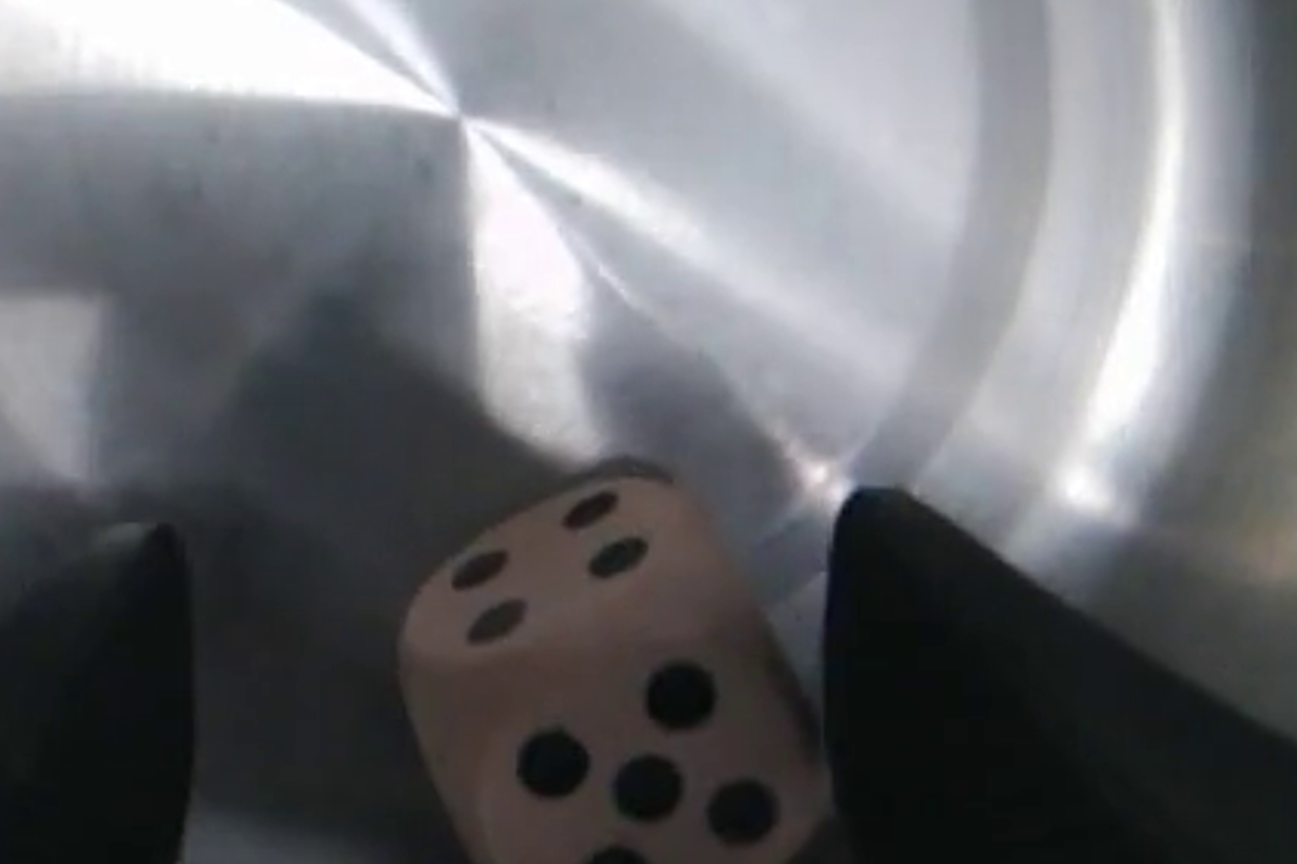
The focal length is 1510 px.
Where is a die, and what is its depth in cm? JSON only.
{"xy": [613, 727], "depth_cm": 11.9}
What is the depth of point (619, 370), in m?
0.149
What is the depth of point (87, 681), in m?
0.091
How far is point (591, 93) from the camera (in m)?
0.148
